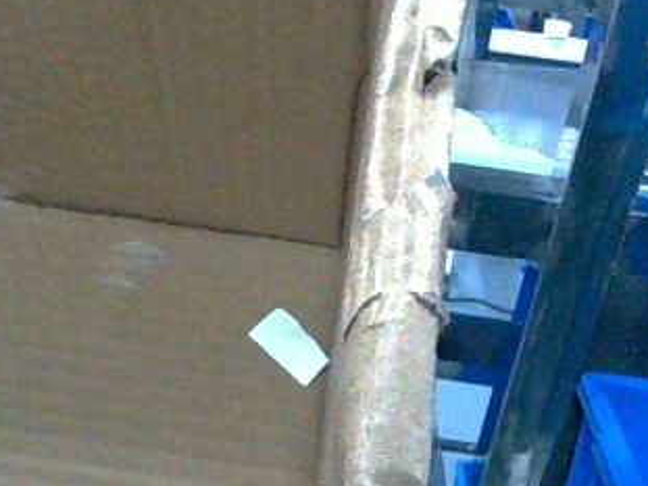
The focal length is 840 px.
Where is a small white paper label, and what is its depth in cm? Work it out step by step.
Position in the image: (288, 345)
Edge pixels: (263, 319), (319, 375)
Size in the image = sqrt((319 - 263)**2 + (375 - 319)**2) = 79 px
Physical size ~ 3.0 cm
Depth = focal length * physical size / size in the image = 840 * 3.0 / 79 = 31.9 cm
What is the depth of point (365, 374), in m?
0.085
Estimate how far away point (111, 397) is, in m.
0.293
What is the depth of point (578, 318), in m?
0.457
